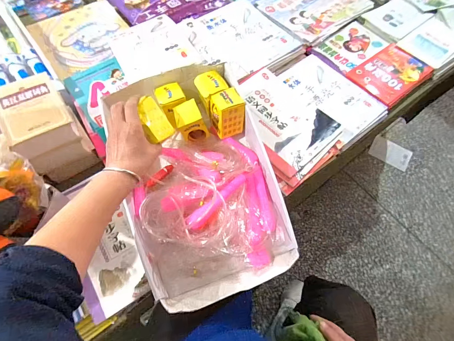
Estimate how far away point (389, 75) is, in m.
0.732
